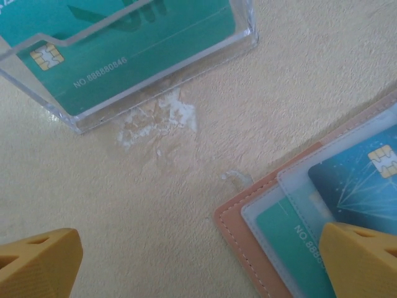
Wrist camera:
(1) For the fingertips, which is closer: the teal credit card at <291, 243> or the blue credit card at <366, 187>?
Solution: the teal credit card
